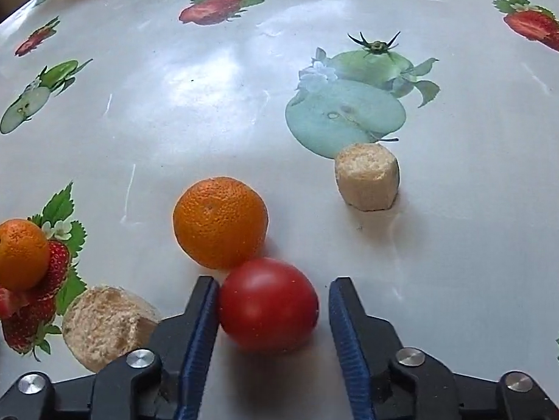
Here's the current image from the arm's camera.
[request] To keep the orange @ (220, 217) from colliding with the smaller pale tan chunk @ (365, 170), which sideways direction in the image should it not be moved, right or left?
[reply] right
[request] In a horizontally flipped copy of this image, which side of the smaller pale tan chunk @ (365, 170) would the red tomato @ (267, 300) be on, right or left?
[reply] right
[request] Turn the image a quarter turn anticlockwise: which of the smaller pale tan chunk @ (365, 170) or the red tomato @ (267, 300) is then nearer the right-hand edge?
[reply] the red tomato
